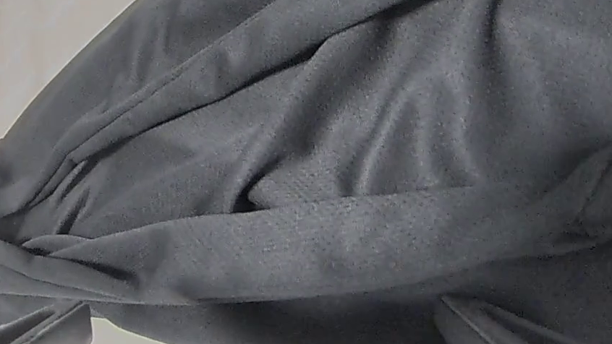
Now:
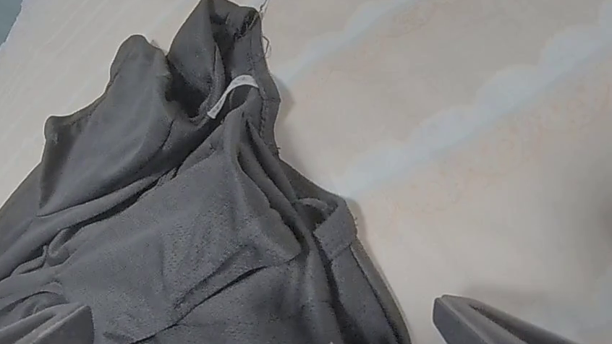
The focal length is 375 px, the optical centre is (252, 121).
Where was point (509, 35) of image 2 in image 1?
out of view
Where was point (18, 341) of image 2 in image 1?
on the gripper
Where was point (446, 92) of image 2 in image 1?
out of view
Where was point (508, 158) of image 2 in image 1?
out of view
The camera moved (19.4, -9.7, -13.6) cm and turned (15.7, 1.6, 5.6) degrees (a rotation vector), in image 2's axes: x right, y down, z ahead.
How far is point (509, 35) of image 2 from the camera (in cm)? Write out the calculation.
Same point in image 1: out of view, so can't triangulate
Depth by eye ≈ 12.8 cm
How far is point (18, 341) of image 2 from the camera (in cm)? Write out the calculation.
Same point in image 1: it moves with the camera, so can't triangulate
Depth by eye ≈ 6.5 cm
